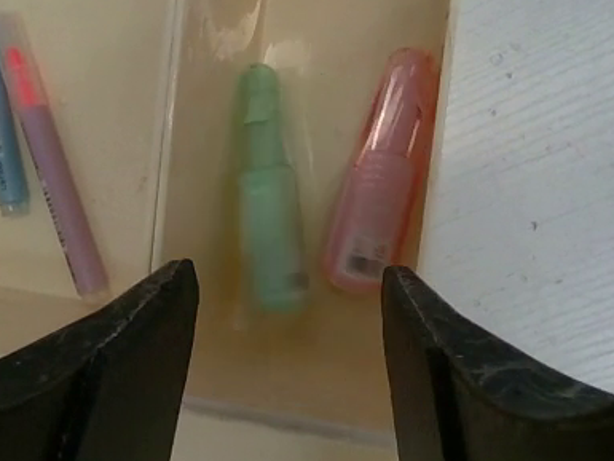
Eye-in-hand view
How far is the pink marker seen at (377,192) from me, looking through this camera?
Answer:
About 0.213 m
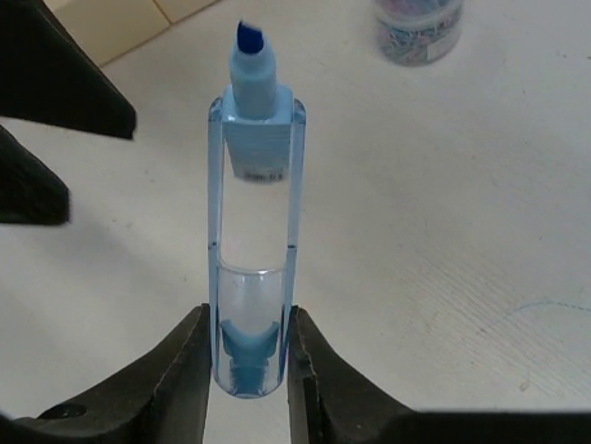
How far is the blue marker seen at (254,189) from me, looking through this camera?
Answer:
About 0.137 m
